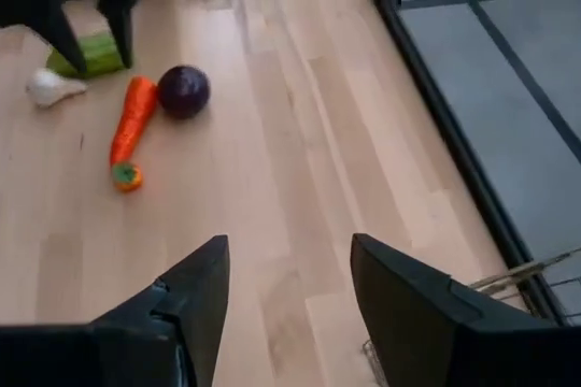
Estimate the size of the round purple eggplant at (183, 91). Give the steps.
True span: about 7.0 cm
Endpoints: (183, 65), (183, 119)
Apparent span = 119 - 65 = 54 px
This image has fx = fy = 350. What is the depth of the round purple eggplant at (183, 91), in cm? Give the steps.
Distance from the camera = focal length * true span / apparent span = 350 * 7.0 / 54 = 45.4 cm
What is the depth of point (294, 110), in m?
0.494
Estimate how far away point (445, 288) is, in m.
0.069
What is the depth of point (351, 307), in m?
0.378
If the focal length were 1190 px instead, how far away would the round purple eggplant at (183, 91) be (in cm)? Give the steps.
Distance from the camera = focal length * true span / apparent span = 1190 * 7.0 / 54 = 154.3 cm
